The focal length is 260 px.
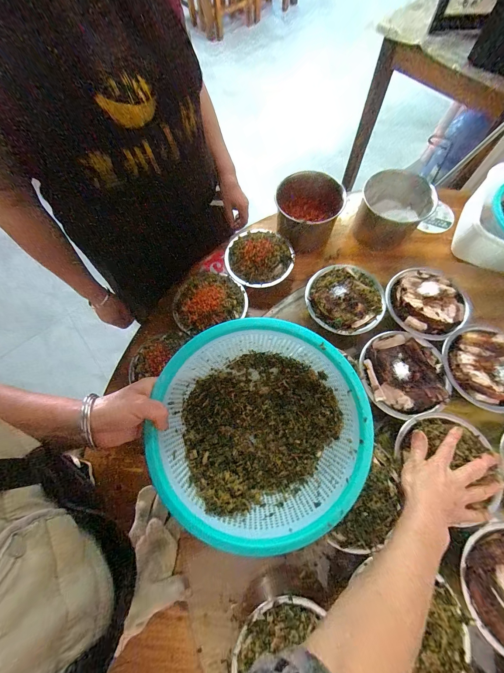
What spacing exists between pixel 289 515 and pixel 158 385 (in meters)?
0.239

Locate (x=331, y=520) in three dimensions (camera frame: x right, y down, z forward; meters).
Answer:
(0.095, 0.219, 0.311)

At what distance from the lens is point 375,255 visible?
2.123ft

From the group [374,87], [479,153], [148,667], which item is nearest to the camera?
[148,667]

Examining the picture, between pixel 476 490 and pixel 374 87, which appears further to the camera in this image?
pixel 374 87

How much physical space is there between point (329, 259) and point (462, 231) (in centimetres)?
30.2

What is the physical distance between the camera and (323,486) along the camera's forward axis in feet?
1.154

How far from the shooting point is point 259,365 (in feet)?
1.392

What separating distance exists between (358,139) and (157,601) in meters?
1.978

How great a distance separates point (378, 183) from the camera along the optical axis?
0.626 metres

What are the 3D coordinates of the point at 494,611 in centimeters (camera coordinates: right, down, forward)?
(31.5, 35.8, 34.0)

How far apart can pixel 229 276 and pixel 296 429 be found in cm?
34.9

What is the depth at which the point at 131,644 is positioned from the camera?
0.399m

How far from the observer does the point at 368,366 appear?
0.469m

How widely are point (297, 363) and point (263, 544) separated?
0.232 meters

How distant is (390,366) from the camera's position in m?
0.466

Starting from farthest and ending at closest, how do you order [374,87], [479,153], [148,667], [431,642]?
1. [374,87]
2. [479,153]
3. [148,667]
4. [431,642]

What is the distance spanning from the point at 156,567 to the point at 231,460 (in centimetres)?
23.5

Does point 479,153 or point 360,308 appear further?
point 479,153

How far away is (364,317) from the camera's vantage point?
508 mm

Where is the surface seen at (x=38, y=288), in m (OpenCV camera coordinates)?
(-0.475, -0.107, 0.580)

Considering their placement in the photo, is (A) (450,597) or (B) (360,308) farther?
(B) (360,308)

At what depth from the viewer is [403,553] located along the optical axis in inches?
11.11
